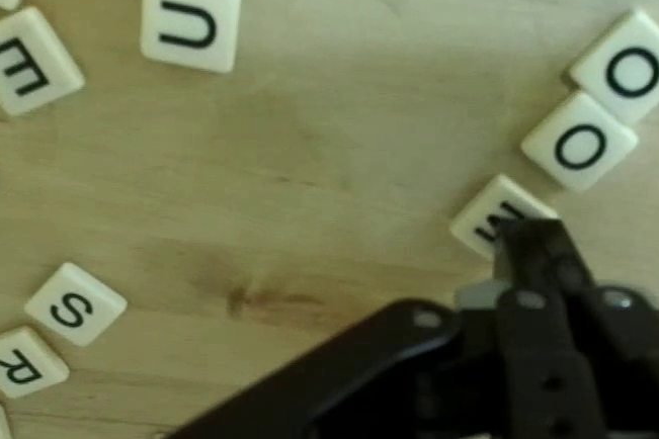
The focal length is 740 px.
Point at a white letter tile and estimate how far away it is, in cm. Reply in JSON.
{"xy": [483, 213], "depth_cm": 17.6}
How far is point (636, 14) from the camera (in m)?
0.150
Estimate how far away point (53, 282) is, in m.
0.184
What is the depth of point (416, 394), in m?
0.119
